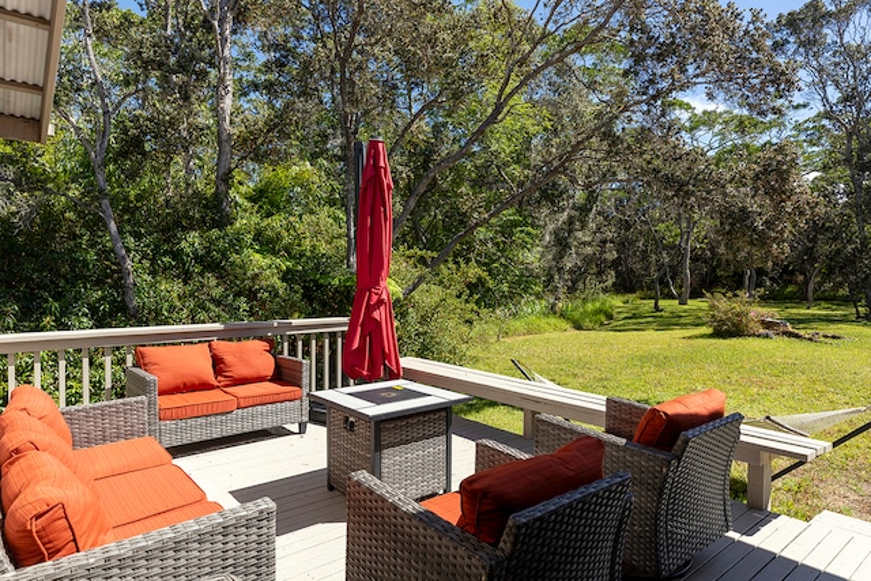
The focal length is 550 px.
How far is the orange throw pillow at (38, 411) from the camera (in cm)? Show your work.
Opposite edges: (6, 407), (72, 440)
Real size: about 34.5 cm
Size in the image = sqrt((72 - 6)^2 + (440 - 407)^2) = 74 px
Distance = focal length * real size / size in the image = 550 * 34.5 / 74 = 256.4 cm
